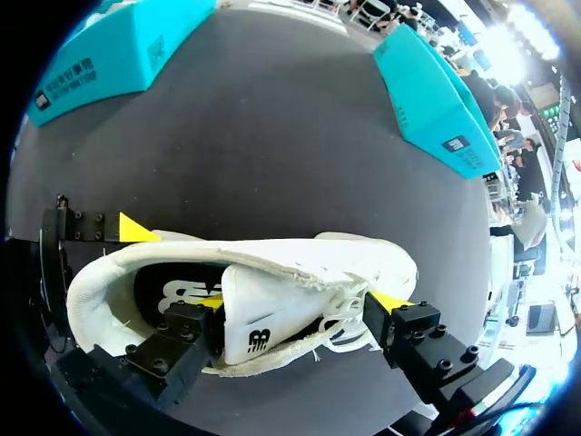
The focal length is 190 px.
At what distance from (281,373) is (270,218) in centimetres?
17.5

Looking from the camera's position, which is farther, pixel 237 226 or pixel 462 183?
pixel 462 183

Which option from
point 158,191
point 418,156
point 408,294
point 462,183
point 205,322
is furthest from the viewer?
point 462,183

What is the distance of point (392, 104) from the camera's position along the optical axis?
29.9cm

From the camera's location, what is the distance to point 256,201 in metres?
0.181

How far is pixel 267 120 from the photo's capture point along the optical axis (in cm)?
19.5

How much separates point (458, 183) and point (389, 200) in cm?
33.2

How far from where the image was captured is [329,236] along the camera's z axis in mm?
200

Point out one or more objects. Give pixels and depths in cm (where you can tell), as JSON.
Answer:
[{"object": "laces", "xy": [349, 313]}, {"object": "tongue", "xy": [259, 318], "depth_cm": 8.2}, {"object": "black insole", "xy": [173, 291], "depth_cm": 10.9}]

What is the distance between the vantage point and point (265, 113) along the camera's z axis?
19.5cm

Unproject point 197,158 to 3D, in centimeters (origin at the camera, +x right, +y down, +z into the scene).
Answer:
(-10.5, -6.5, 16.1)

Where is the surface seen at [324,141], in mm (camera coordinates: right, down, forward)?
(26, -102, 220)

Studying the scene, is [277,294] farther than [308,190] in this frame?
No

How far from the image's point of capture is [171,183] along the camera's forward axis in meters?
0.149

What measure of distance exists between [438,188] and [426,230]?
0.113m

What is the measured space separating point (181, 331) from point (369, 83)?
1.415ft

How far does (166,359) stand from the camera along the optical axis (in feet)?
0.128

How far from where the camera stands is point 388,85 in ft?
0.985
